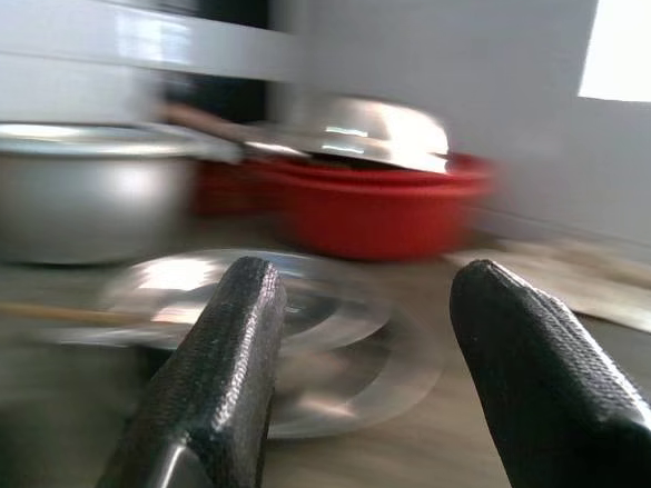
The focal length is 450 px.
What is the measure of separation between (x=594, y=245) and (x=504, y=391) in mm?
565

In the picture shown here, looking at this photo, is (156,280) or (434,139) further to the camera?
(434,139)

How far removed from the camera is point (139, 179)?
434 millimetres

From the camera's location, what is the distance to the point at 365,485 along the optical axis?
0.212 metres

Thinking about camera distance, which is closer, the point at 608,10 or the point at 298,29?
the point at 608,10

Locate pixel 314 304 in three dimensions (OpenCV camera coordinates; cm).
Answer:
(-0.8, 4.2, 31.6)

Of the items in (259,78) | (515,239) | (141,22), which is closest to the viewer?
(515,239)

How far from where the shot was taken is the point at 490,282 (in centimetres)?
8.6

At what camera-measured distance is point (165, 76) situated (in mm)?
809

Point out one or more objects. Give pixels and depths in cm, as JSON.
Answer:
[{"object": "bowl", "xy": [345, 379], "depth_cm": 26.6}]

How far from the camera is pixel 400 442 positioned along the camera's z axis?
23.8cm

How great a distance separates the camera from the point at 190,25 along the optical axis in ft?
2.658

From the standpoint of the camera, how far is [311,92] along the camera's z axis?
92.7cm

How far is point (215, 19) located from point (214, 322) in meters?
0.892

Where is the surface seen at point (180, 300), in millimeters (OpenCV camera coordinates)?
(-93, 37, 293)

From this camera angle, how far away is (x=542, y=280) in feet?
1.561

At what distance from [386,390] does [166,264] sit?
0.166m
